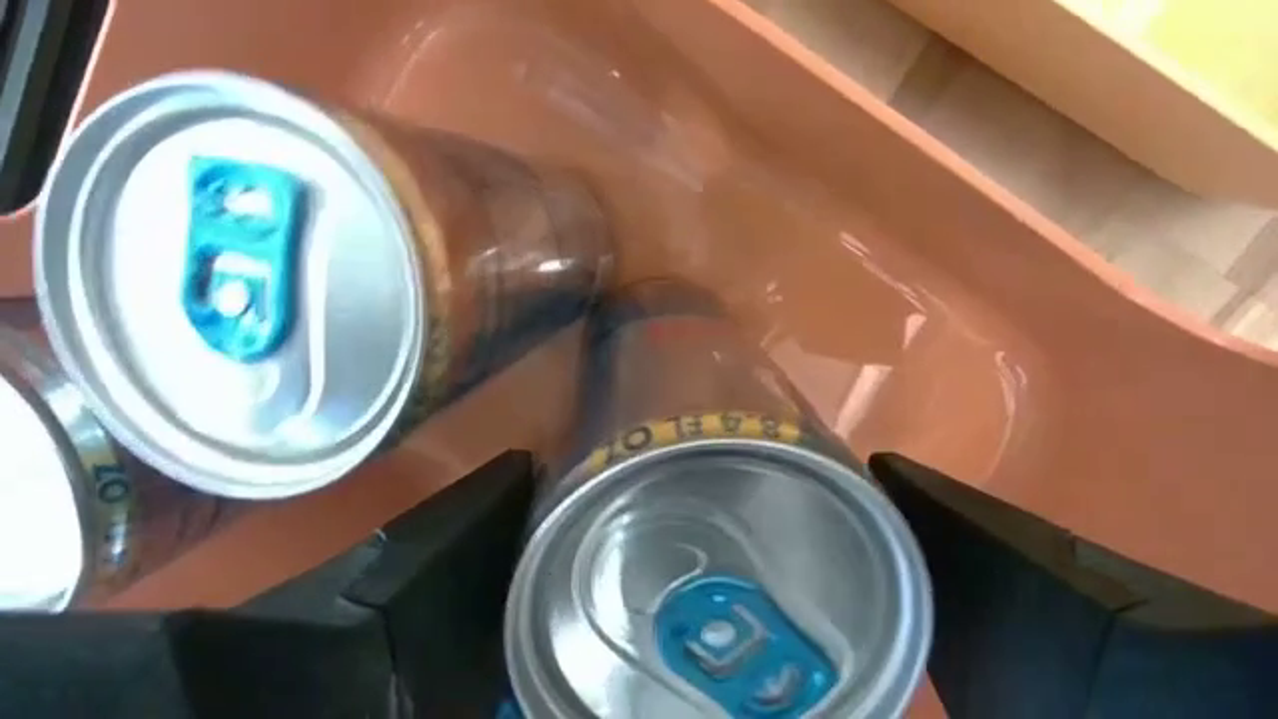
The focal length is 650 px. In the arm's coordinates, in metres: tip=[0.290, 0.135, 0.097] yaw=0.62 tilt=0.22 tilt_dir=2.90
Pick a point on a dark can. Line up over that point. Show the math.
Dark can: at (711, 580)
Spot straight below the gripper: (704, 478)
Offset right in the image ≈ 0.003 m
Offset up in the image ≈ 0.001 m
Image right, in the arm's axes = (cos(yaw), sin(yaw)) = (cos(0.62), sin(0.62)) = (0.814, 0.581)
Image up, in the arm's axes = (-sin(yaw), cos(yaw)) = (-0.581, 0.814)
Move = offset right · image right + offset up · image up = 0.003 · (0.814, 0.581) + 0.001 · (-0.581, 0.814) = (0.002, 0.003) m
Target = tip + move = (0.290, 0.135) + (0.002, 0.003) = (0.292, 0.138) m
Distance to move = √(0.002² + 0.003²) = 0.004 m
Lined up before the move (within 0.02 m)? 0.004 < 0.02, so yes
